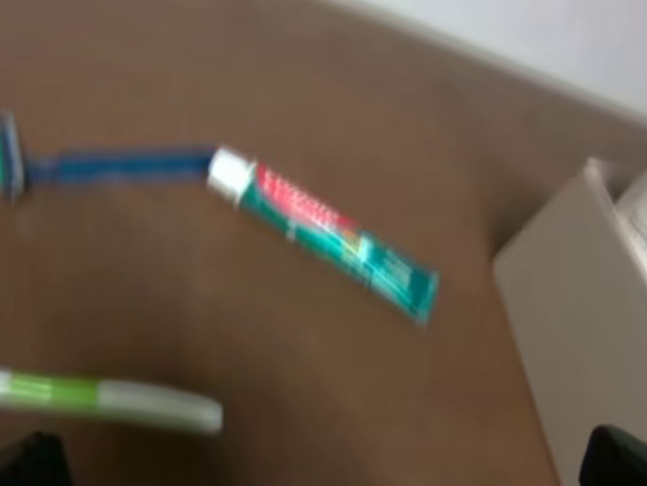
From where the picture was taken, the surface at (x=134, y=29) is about 39.2 cm away.
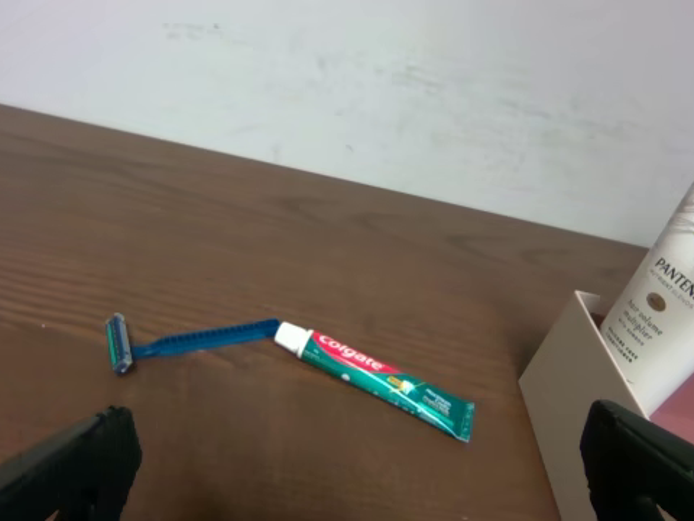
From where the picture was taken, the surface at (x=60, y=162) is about 48.9 cm away.
